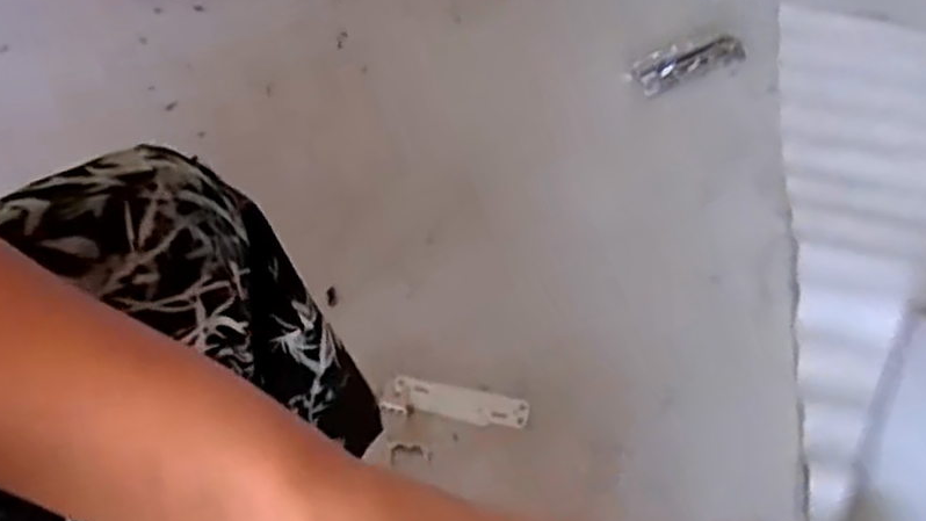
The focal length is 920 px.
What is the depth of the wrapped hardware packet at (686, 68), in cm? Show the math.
Endpoints: (634, 83), (740, 39)
True size ≈ 14.4 cm
Size in the image = sqrt((740 - 634)^2 + (83 - 39)^2) = 115 px
Distance = focal length * true size / size in the image = 920 * 14.4 / 115 = 115.2 cm
